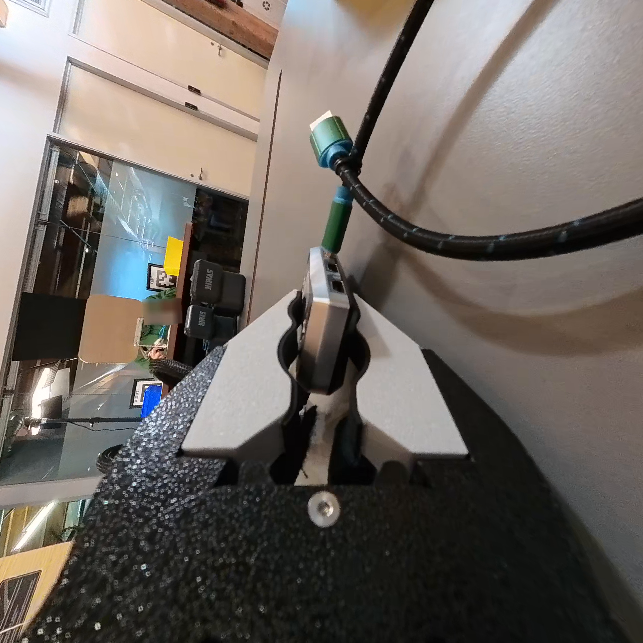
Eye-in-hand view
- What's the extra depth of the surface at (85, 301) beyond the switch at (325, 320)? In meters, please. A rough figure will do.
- around 1.2 m
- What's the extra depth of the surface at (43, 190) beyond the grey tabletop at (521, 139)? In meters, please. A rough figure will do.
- around 2.9 m
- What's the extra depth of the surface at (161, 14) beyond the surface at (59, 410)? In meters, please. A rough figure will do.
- around 2.2 m
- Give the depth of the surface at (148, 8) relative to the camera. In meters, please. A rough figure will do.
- around 3.4 m
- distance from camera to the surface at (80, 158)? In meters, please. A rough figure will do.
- around 3.1 m
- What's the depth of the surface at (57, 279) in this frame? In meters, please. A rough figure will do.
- around 3.0 m
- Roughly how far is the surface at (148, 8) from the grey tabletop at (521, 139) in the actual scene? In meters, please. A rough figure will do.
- around 5.6 m
